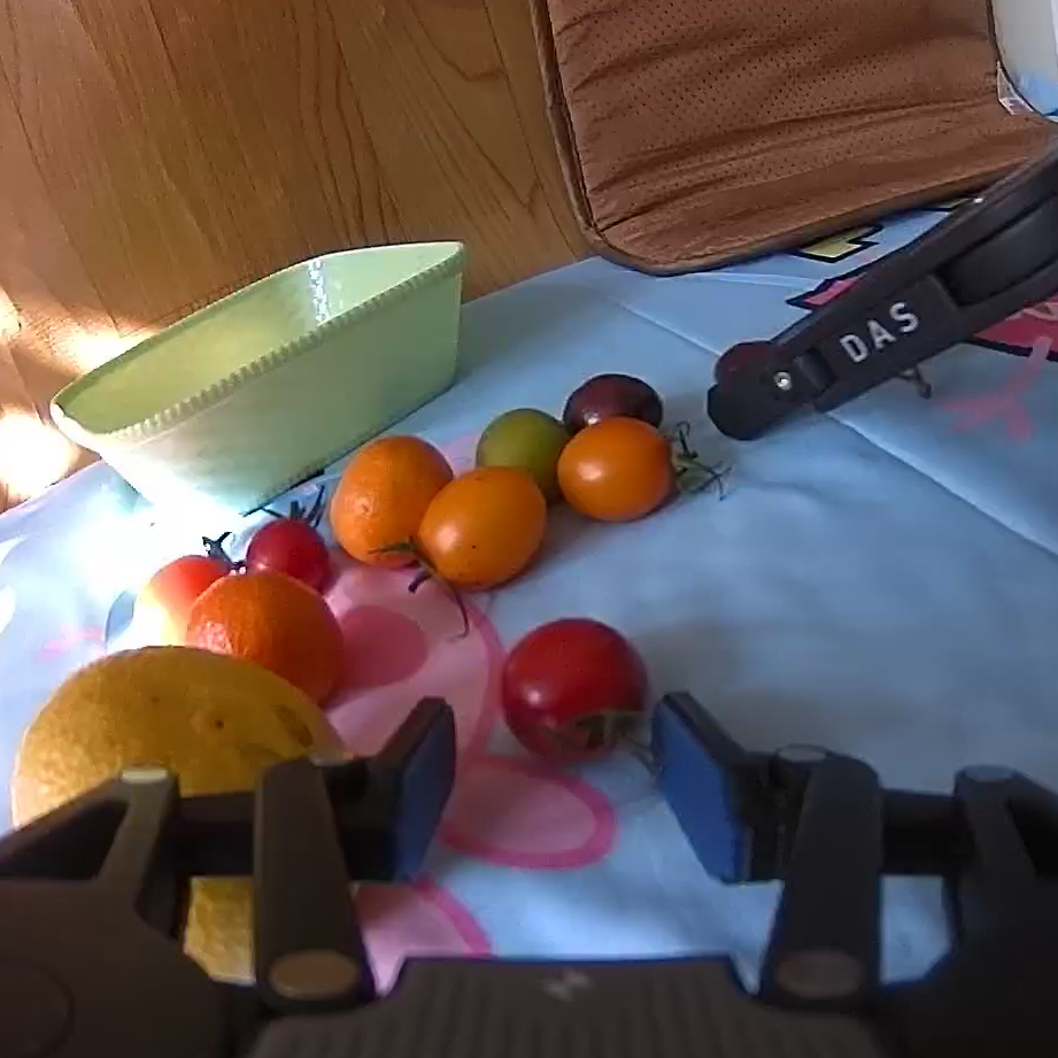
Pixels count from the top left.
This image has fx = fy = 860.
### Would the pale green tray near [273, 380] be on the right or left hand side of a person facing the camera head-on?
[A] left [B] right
B

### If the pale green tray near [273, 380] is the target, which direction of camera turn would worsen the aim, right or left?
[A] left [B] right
B

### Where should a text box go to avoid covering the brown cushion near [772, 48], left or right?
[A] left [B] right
A

